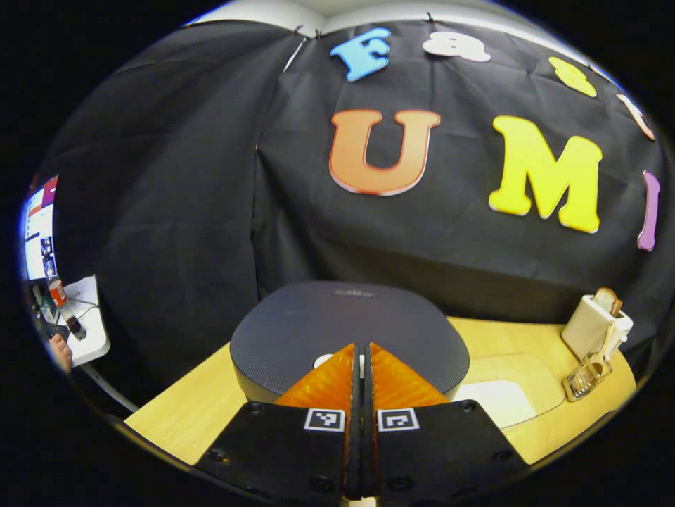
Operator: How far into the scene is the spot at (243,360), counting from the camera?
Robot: It's about 13.8 cm away.
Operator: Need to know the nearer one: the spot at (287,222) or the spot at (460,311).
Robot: The spot at (460,311) sits closer.
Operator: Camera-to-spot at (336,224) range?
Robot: The depth is 61.5 cm.
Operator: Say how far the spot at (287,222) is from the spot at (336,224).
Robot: They're about 19.7 cm apart.
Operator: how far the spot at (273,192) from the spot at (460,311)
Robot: The distance is about 72.2 cm.
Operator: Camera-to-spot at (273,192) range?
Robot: 70.1 cm.
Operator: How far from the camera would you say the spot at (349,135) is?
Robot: The depth is 54.6 cm.
